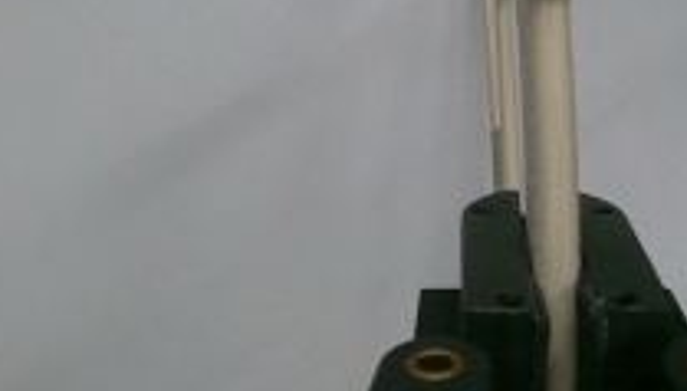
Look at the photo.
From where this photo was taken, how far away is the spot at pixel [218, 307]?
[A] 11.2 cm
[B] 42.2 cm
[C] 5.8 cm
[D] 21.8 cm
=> D
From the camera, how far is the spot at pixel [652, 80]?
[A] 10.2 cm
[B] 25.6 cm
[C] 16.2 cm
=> B
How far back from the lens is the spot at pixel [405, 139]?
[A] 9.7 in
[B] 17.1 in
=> A
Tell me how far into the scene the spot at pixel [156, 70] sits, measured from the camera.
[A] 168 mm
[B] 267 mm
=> B
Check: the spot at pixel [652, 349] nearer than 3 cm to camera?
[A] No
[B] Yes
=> A
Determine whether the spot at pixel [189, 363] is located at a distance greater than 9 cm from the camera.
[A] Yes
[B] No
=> A
